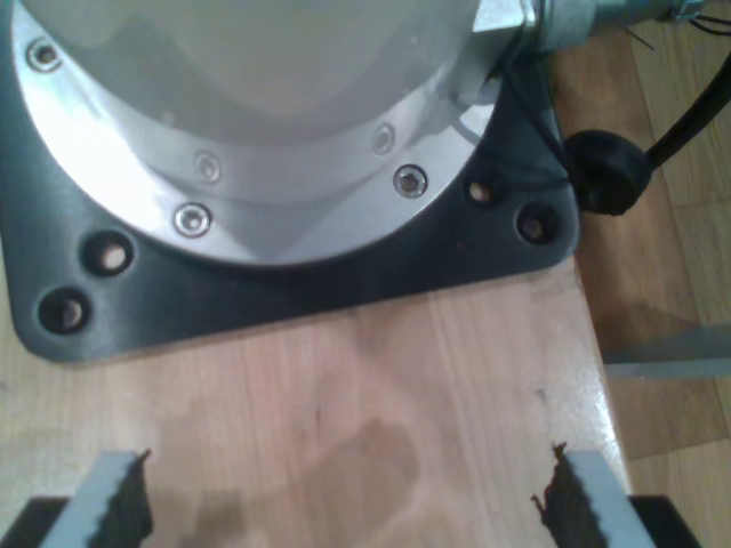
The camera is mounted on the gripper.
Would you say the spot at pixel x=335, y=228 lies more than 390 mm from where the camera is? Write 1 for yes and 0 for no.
0
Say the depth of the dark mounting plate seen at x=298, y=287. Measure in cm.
roughly 16.3 cm
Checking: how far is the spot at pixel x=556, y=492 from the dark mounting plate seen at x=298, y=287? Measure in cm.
roughly 7.3 cm
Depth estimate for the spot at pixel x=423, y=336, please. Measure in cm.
roughly 18.7 cm
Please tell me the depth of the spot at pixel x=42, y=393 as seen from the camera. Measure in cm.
roughly 17.4 cm
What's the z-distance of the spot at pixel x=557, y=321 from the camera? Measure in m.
roughly 0.192 m
